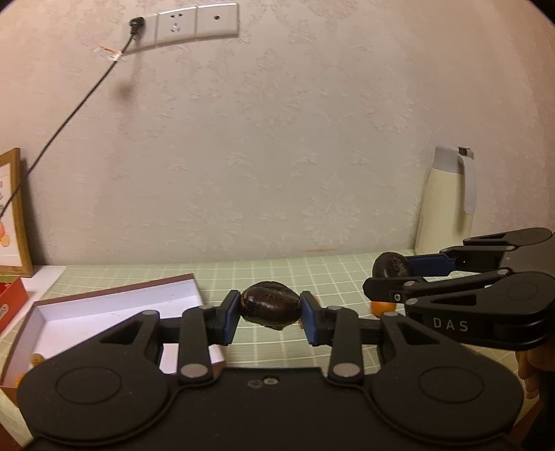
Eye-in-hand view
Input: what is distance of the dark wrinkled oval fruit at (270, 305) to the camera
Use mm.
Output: About 138 millimeters from the camera.
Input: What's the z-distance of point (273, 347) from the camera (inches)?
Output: I'd say 13.0 inches.
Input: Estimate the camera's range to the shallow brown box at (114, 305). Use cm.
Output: Depth: 38.1 centimeters.
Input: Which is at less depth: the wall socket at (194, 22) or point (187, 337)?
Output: It looks like point (187, 337) is nearer.
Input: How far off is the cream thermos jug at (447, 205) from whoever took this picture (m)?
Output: 0.450 meters, roughly.
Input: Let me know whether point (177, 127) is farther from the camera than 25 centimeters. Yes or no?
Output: yes
